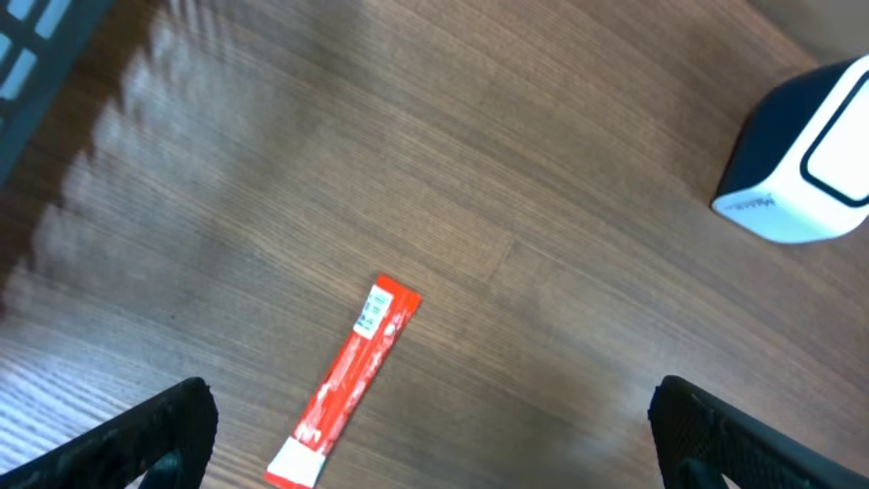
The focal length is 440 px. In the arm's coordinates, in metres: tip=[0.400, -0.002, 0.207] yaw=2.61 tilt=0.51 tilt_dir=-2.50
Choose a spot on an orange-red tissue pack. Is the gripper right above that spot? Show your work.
Orange-red tissue pack: at (394, 300)
Spot straight below the gripper: (366, 296)
Gap right in the picture ≈ 0.020 m
Gap up in the picture ≈ -0.003 m
Picture right, in the arm's axes = (cos(yaw), sin(yaw)) = (cos(2.61), sin(2.61)) = (-0.862, 0.507)
Picture up, in the arm's axes = (-sin(yaw), cos(yaw)) = (-0.507, -0.862)
Move = gap right * picture right + gap up * picture up = 0.020 * (-0.862, 0.507) + (-0.003) * (-0.507, -0.862) = (-0.016, 0.013) m
Target = tip + move = (0.400, -0.002) + (-0.016, 0.013) = (0.384, 0.011) m
Length of the move = sqrt((-0.016)^2 + 0.013^2) = 0.021 m
Lined up (within 0.02 m)? 0.021 >= 0.02, so no
